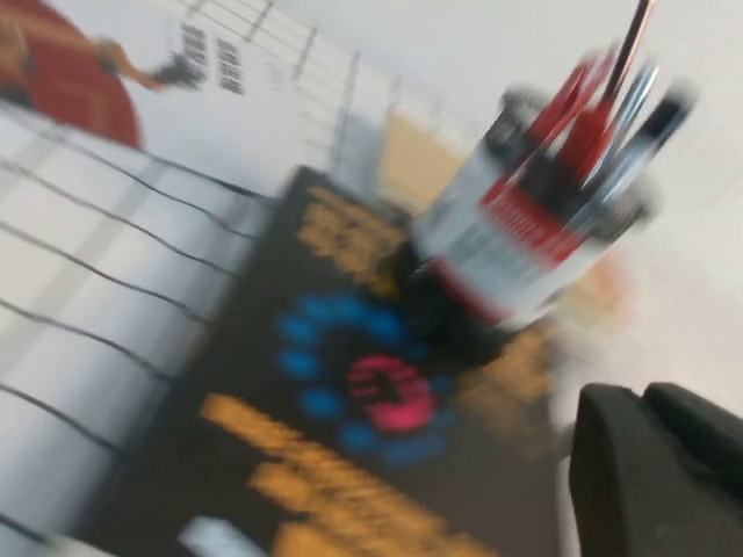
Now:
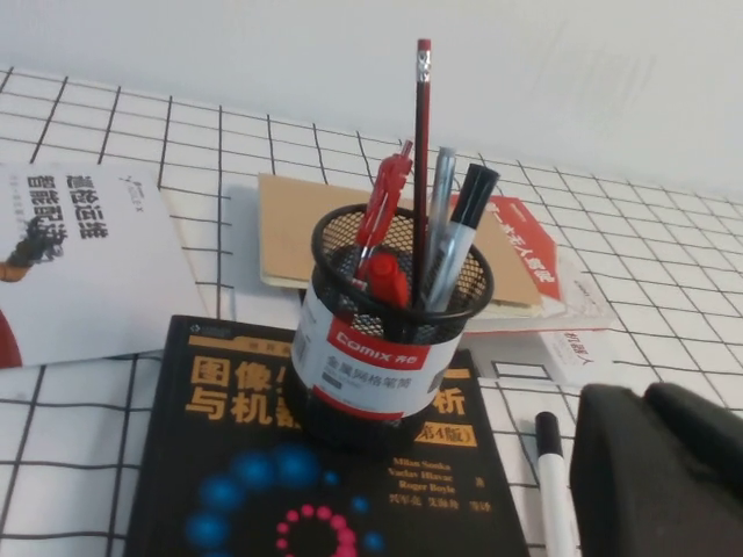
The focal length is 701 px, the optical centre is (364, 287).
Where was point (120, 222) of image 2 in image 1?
[255, 91]
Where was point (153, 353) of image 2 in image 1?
[259, 196]
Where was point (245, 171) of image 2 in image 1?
[368, 107]
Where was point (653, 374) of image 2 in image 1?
hidden
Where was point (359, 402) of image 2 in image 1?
[475, 282]
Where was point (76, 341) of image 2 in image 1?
[195, 155]
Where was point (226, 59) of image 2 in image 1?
[382, 13]
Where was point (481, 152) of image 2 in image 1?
hidden
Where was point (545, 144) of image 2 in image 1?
hidden
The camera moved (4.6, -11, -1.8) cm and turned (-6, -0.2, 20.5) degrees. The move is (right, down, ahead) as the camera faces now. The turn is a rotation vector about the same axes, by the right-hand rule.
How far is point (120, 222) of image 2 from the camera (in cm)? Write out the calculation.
Same point in image 1: (255, 91)
Lens distortion: small
Without the rotation = (255, 91) rotated by (6, 0.2, -20.5) degrees = (177, 64)
Disparity in y = 64 - 222 = -158 px
Pixels from centre = 64 - 287 = -223 px
Depth = (focal length · move down - pixels from centre · move ahead) / disparity = (701 · (-11) - (-223) · (-1.8)) / (-158) = (-7711 - 401.4) / (-158) = -8112.4 / (-158) = 51.3 cm
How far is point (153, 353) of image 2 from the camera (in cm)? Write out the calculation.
Same point in image 1: (259, 196)
Lens distortion: small
Without the rotation = (259, 196) rotated by (6, 0.2, -20.5) degrees = (221, 165)
Disparity in y = 165 - 353 = -188 px
Pixels from centre = 165 - 287 = -122 px
Depth = (focal length · move down - pixels from centre · move ahead) / disparity = (701 · (-11) - (-122) · (-1.8)) / (-188) = (-7711 - 219.6) / (-188) = -7930.6 / (-188) = 42.2 cm
